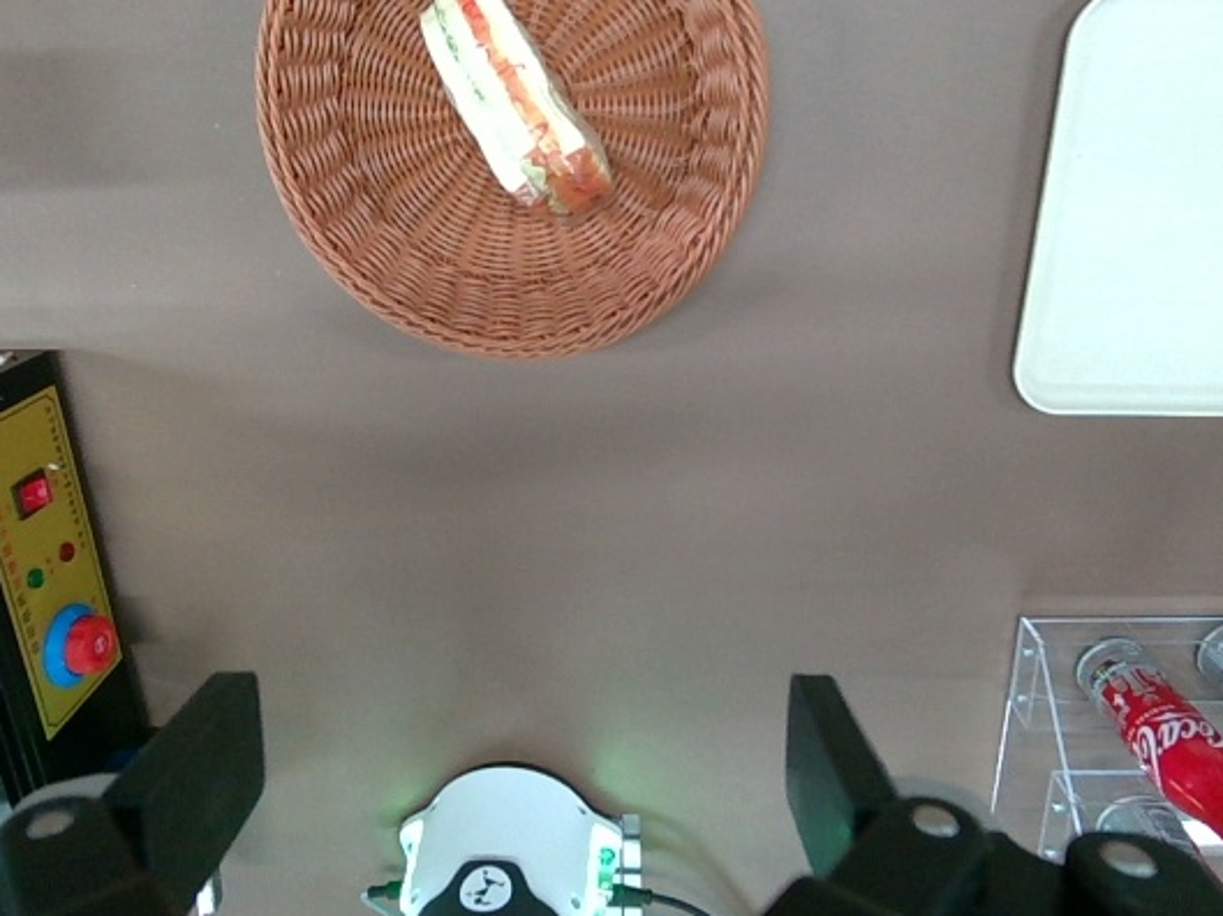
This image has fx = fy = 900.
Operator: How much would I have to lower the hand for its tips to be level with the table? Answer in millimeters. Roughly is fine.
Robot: 451
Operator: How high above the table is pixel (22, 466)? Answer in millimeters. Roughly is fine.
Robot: 71
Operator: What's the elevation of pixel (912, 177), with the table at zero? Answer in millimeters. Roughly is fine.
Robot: 0
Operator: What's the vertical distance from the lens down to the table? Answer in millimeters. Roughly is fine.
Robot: 585
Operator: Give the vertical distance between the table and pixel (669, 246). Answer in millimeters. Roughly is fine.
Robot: 32
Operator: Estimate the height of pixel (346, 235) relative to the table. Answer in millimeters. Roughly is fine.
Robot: 39
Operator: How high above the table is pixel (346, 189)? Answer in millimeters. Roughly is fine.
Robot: 22
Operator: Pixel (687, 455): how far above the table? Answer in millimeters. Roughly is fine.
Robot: 0
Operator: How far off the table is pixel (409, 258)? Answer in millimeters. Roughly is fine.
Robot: 19
